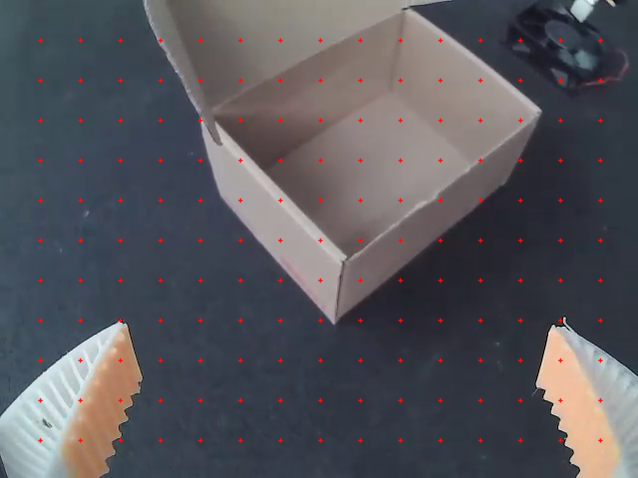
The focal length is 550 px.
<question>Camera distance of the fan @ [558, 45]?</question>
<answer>45.6 cm.</answer>
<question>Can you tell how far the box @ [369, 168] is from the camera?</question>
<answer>40.6 cm.</answer>
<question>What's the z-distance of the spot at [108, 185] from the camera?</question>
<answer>39.0 cm.</answer>
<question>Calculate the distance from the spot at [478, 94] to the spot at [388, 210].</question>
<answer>10.7 cm.</answer>
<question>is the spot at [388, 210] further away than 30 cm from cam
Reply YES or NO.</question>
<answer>YES.</answer>
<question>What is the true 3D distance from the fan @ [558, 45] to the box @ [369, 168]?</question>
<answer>23.6 cm.</answer>
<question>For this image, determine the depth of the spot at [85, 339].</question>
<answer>33.3 cm.</answer>
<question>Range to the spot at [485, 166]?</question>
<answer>33.1 cm.</answer>
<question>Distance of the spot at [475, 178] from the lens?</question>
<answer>33.4 cm.</answer>
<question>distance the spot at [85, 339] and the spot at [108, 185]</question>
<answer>12.4 cm.</answer>
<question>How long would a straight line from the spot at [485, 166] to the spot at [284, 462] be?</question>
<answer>22.0 cm.</answer>
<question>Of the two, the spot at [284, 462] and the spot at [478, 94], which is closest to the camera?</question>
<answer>The spot at [284, 462].</answer>
